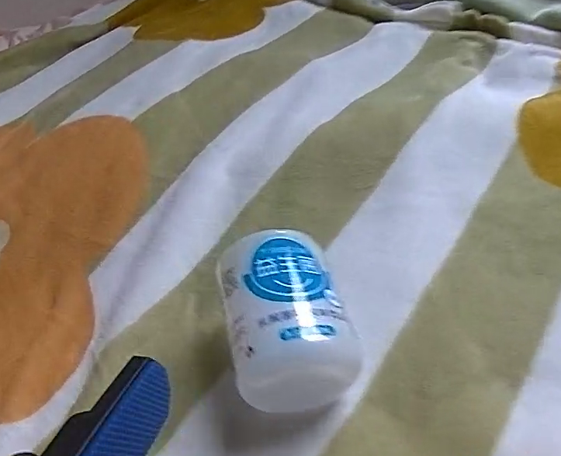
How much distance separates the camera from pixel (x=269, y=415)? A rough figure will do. 23 centimeters
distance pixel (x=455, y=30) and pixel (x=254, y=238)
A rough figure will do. 36 centimeters
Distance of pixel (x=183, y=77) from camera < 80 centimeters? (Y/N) Y
